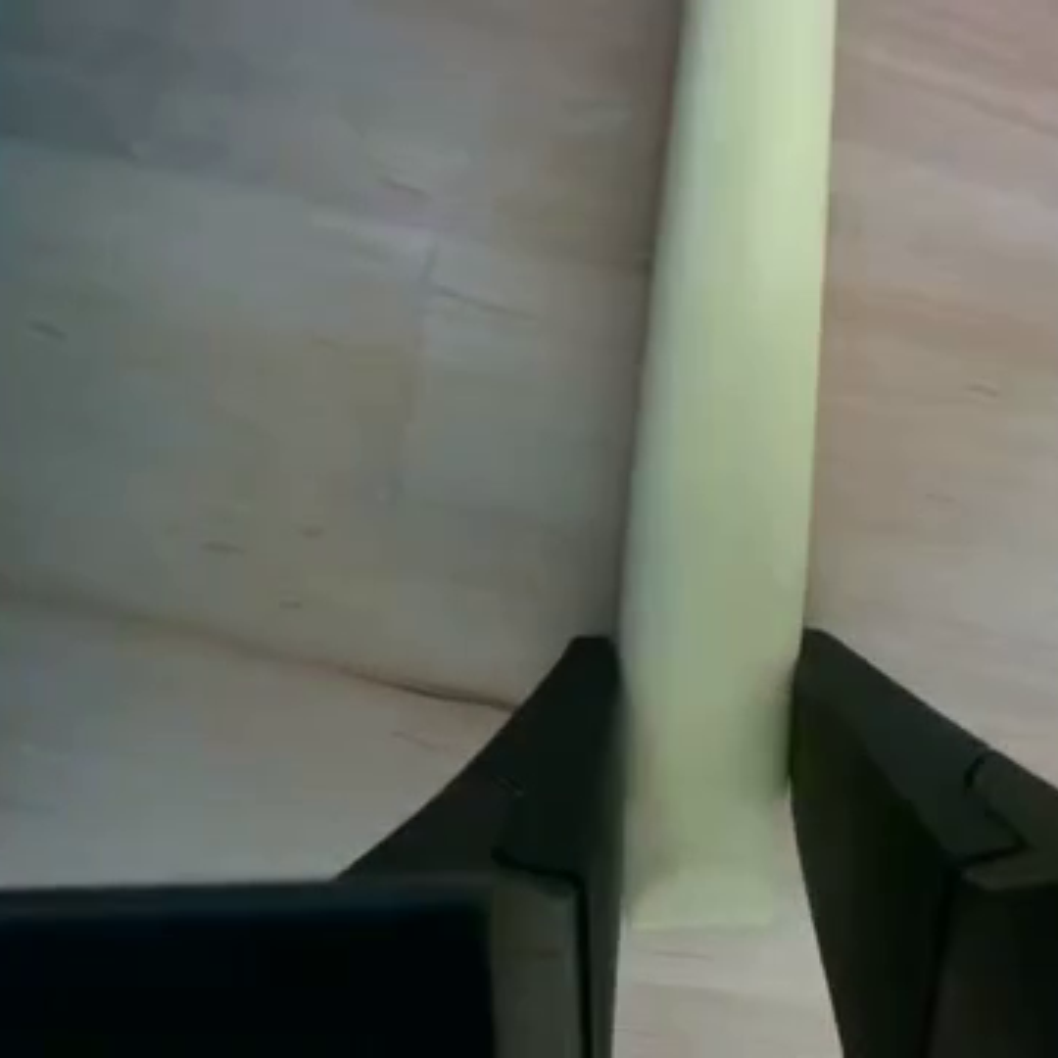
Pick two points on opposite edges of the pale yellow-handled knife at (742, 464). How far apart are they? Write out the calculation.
True span ≈ 1.6 cm
Opposite edges: (637, 458), (813, 469)
Apparent span = √((813 - 637)² + (469 - 458)²) = 176 px
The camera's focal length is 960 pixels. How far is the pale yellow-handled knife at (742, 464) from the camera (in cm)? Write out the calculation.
Depth = focal length · true span / apparent span = 960 · 1.6 / 176 = 8.7 cm
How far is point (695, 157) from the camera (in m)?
0.078
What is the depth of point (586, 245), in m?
0.084
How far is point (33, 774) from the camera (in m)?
0.096
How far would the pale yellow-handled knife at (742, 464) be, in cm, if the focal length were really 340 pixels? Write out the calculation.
Depth = focal length · true span / apparent span = 340 · 1.6 / 176 = 3.1 cm
